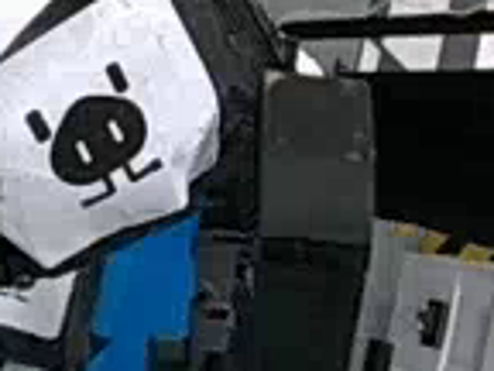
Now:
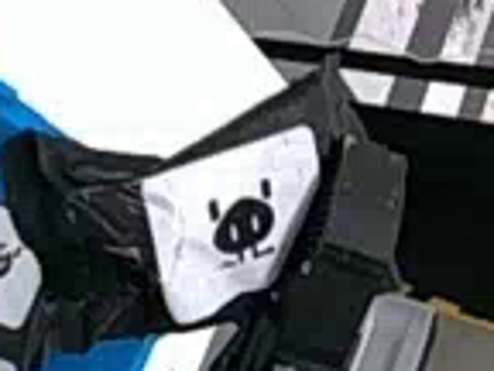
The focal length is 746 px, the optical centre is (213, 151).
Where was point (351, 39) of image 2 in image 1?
[389, 7]
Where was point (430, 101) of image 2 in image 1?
[484, 56]
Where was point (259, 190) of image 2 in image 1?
moved
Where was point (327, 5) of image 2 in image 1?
out of view
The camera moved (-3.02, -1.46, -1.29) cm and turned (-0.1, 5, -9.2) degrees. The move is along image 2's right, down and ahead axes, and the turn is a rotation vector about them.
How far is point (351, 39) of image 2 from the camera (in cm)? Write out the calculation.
Match in image 1: (389, 7)
Lens distortion: small
Corrected for the turn = (389, 7) rotated by (0.1, -5, 9.2) degrees = (342, 33)
Parallax in x = 342 - 351 = -9 px, too small to triangulate
Depth by eye ≈ 242.5 cm
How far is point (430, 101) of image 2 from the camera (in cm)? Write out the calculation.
Match in image 1: (484, 56)
Lens distortion: small
Corrected for the turn = (484, 56) rotated by (0.1, -5, 9.2) degrees = (424, 96)
Parallax in x = 424 - 430 = -6 px, too small to triangulate
Depth by eye ≈ 314.1 cm
